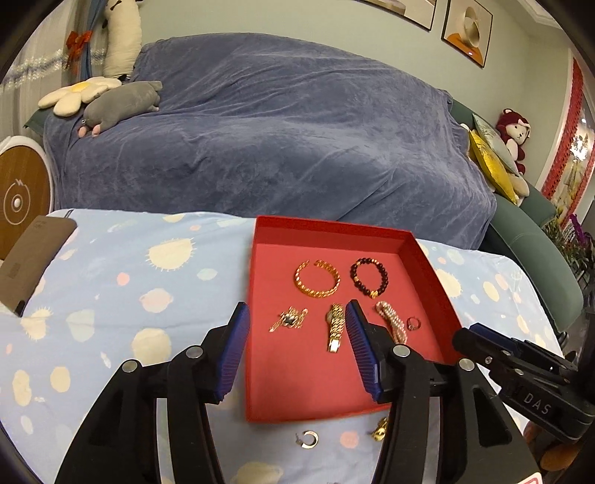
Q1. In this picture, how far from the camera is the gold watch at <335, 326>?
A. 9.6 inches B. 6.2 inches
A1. A

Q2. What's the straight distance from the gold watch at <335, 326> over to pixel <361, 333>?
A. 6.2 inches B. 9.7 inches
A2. A

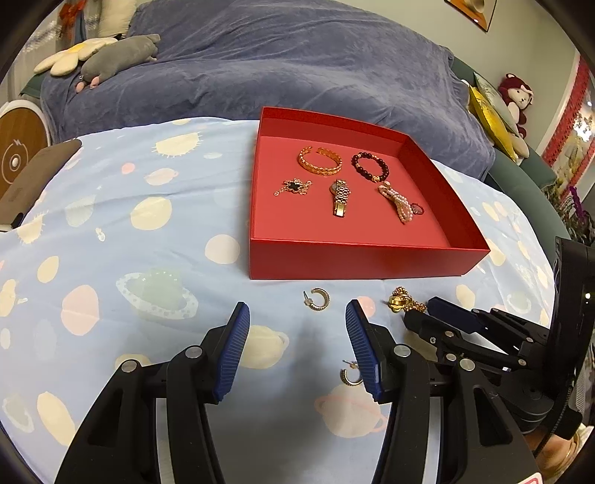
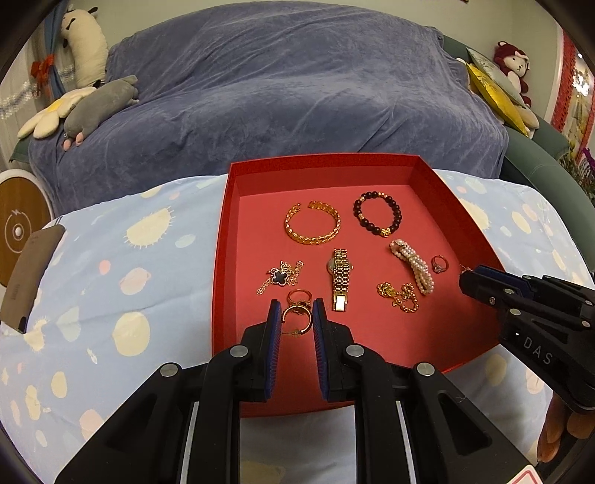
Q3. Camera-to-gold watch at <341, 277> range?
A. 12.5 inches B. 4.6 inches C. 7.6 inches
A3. C

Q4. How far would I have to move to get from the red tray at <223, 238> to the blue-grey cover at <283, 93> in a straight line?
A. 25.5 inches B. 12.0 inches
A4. A

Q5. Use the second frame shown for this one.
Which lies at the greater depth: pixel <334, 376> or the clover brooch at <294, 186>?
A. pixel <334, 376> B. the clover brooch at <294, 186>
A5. B

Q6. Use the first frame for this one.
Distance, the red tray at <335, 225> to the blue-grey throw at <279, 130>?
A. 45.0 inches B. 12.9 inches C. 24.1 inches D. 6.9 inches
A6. C

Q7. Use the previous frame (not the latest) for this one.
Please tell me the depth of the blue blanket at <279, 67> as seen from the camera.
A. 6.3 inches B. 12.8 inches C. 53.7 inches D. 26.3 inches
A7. D

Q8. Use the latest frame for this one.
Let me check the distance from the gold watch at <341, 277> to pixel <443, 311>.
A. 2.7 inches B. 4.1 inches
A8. B

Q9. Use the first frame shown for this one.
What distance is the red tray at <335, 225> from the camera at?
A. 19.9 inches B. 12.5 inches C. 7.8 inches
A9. B

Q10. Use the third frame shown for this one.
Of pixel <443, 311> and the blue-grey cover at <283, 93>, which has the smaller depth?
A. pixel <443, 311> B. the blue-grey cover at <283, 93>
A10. A

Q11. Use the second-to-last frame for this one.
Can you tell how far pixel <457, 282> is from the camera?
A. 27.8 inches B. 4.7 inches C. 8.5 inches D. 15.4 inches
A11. C

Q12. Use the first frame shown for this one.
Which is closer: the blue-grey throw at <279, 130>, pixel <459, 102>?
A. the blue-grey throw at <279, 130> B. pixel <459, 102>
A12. A

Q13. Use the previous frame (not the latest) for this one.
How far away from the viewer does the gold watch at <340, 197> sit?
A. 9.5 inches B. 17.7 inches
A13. A

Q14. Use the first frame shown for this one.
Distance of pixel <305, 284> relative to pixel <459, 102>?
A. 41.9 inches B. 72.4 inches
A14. B

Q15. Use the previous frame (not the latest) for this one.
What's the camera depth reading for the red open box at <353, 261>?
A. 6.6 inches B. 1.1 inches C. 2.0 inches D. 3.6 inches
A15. A

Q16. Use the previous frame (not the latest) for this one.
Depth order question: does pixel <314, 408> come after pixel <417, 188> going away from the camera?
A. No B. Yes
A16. A

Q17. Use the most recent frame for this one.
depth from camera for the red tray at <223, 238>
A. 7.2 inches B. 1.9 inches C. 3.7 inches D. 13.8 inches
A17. A

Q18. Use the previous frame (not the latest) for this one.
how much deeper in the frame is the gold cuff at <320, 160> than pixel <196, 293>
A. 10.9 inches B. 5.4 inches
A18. B

